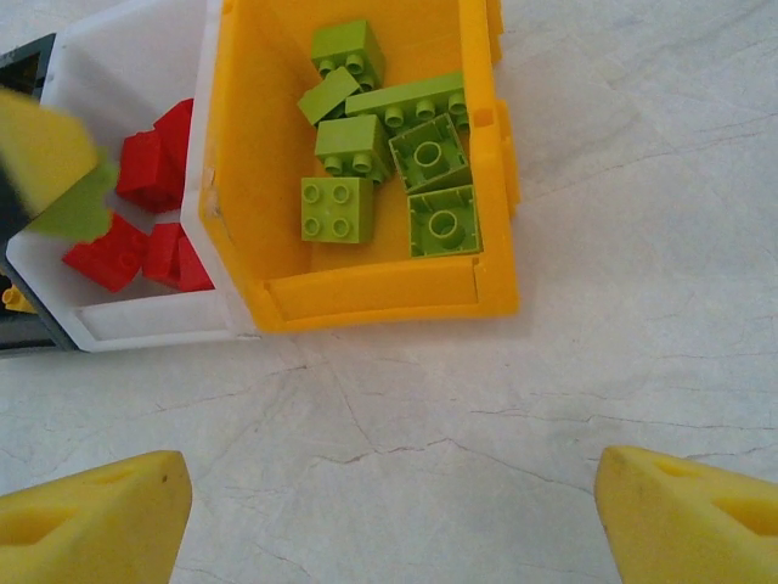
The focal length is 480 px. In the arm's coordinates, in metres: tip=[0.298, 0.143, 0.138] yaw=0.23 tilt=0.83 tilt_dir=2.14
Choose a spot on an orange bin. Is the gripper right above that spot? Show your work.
Orange bin: at (377, 293)
Going straight down, the gripper lands at: (490, 459)
Gap right in the image ≈ -0.034 m
Gap up in the image ≈ 0.065 m
Image right, in the arm's axes = (cos(yaw), sin(yaw)) = (cos(0.23), sin(0.23)) = (0.974, 0.228)
Image up, in the arm's axes = (-sin(yaw), cos(yaw)) = (-0.228, 0.974)
Move = gap right × image right + gap up × image up = -0.034 × (0.974, 0.228) + 0.065 × (-0.228, 0.974) = (-0.048, 0.056) m
New position = tip + move = (0.298, 0.143) + (-0.048, 0.056) = (0.250, 0.199) m
Distance to move = √((-0.048)² + 0.056²) = 0.074 m
Lined up (within 0.02 m)? 0.074 ≥ 0.02, so no
